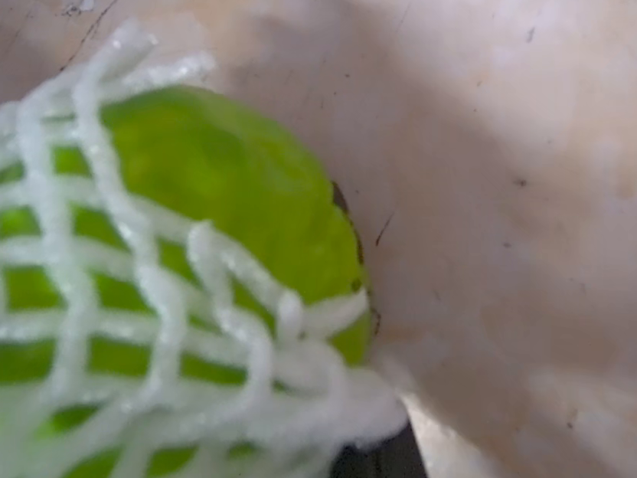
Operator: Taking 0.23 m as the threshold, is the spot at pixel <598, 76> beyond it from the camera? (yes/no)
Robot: no
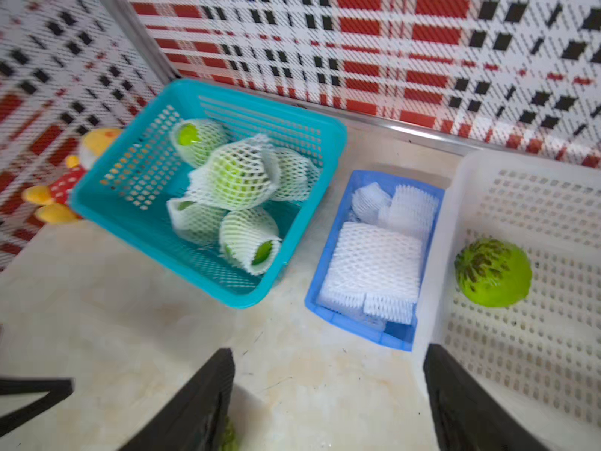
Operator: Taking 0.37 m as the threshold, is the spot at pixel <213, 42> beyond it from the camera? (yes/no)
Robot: yes
